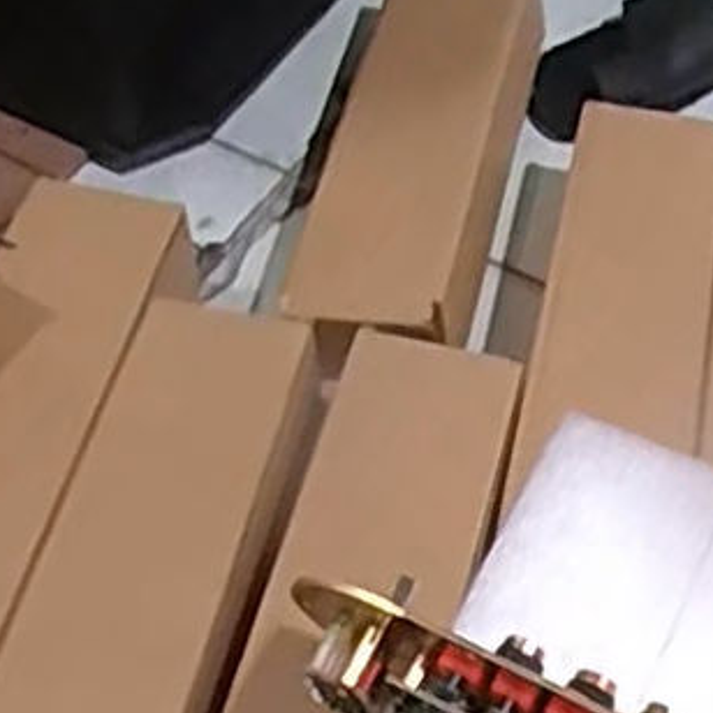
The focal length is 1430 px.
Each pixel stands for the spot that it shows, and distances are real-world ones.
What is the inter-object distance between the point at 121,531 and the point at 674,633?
1.222ft

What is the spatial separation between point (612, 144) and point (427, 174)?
4.35 inches

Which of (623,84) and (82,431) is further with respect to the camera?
(623,84)

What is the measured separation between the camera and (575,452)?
16.73 inches

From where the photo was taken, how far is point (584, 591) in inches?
15.84

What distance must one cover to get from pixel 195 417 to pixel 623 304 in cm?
23.1

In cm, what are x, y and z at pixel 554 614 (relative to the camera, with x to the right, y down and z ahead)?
(5.5, 7.1, 39.9)

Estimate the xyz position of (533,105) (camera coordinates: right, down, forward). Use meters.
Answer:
(0.118, -0.167, 0.937)

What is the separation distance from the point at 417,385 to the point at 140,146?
28.0 centimetres

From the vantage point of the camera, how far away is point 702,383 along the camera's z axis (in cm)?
72.6

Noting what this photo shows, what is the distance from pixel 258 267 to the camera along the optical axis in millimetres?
887

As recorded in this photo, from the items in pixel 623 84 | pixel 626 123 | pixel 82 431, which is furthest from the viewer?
pixel 623 84

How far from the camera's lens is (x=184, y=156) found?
0.933 metres

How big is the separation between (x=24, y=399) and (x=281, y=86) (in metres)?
0.325

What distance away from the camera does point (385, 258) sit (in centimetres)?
78.6

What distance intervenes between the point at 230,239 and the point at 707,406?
0.328 metres

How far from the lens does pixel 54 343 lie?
762 millimetres

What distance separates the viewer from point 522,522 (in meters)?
0.415

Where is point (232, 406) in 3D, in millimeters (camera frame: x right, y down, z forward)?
(-63, 25, 745)

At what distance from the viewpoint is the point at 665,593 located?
0.401 metres

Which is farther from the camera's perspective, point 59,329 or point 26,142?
point 26,142

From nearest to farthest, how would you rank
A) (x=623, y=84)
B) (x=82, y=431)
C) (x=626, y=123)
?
(x=82, y=431) < (x=626, y=123) < (x=623, y=84)

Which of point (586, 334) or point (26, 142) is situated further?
point (26, 142)
